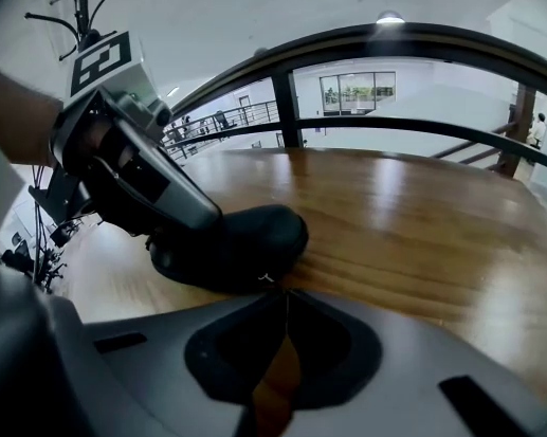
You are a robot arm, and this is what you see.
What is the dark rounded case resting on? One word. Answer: Table
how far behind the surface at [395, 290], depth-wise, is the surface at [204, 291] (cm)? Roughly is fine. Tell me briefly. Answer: The surface at [204, 291] sits 4 cm further back.
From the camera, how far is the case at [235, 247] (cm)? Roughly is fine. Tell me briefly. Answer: The camera is 11 cm from the case at [235, 247].
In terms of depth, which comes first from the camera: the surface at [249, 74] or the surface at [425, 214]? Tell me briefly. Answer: The nearer one is the surface at [425, 214].
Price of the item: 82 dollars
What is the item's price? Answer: The item's price is 82 dollars.
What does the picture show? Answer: A gripper's wrist camera looks over a shiny wooden table, where another hand-held gripper with a black-and-white marker is at a dark, rounded case, with railings behind.
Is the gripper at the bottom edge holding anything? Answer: No, its jaws don't appear to be holding anything.
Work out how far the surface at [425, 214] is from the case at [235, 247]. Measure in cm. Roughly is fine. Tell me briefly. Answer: Looks like 20 cm.
